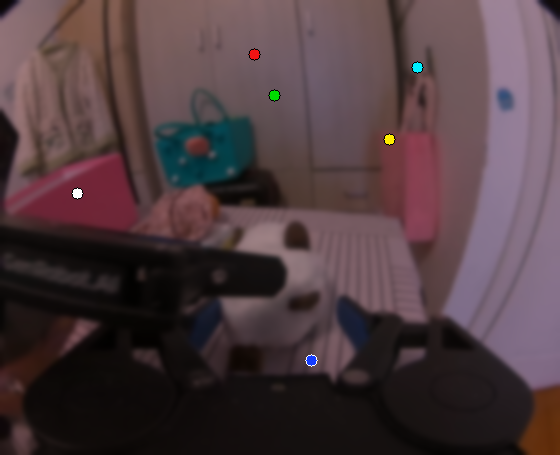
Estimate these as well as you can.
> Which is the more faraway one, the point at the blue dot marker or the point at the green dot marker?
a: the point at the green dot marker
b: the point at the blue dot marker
a
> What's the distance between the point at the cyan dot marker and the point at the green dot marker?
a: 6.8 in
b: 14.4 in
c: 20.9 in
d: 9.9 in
c
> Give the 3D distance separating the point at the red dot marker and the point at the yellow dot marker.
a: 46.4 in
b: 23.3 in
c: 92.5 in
b
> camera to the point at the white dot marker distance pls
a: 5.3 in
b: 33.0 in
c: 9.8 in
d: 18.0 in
c
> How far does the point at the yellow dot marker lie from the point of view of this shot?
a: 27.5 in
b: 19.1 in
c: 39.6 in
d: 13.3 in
a
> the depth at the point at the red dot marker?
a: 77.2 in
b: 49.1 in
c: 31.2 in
c
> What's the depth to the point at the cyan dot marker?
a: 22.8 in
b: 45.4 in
a
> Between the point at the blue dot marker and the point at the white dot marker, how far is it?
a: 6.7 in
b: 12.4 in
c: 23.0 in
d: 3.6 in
b
